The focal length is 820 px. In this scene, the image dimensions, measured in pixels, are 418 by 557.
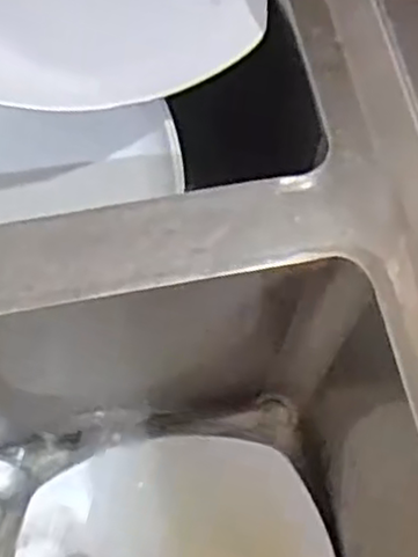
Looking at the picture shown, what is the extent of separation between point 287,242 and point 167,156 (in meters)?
0.153

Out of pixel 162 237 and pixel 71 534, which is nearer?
pixel 162 237

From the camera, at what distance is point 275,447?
63.7cm

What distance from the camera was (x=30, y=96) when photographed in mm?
455

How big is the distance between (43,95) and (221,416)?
31.7cm

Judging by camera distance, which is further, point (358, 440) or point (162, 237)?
point (358, 440)

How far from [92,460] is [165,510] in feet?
0.222

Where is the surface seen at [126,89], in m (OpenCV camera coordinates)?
(-0.048, -0.110, 0.475)

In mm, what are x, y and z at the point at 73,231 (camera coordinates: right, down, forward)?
(-69, -24, 413)

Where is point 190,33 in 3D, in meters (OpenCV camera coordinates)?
(-0.012, -0.151, 0.500)

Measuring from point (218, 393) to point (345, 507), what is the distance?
0.133 meters

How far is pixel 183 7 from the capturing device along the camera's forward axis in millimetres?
510

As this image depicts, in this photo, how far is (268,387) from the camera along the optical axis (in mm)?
666

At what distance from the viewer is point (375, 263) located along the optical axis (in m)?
0.410

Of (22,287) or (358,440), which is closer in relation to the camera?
(22,287)

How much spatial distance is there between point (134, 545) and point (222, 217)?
1.017ft

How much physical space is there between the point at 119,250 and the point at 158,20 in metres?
0.176

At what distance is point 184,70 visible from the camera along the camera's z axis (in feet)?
1.594

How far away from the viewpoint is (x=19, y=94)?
453 millimetres

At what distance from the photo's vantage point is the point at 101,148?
0.540m

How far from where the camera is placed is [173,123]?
0.526 meters
